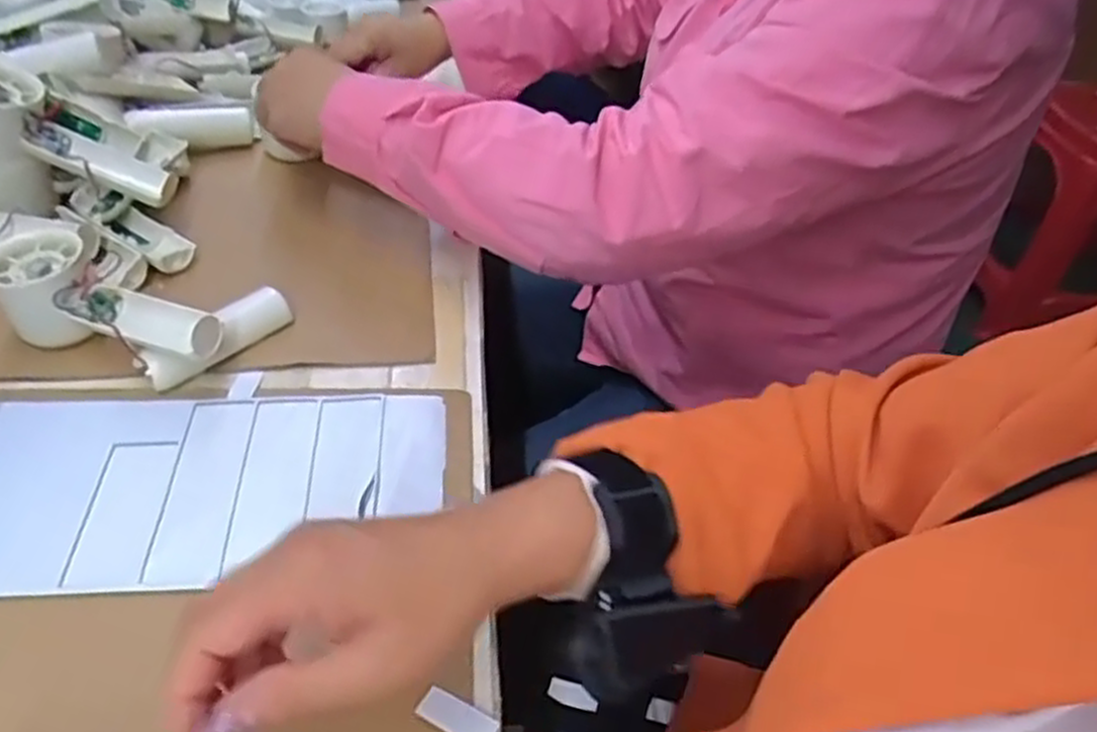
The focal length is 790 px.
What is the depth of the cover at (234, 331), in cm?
49.6
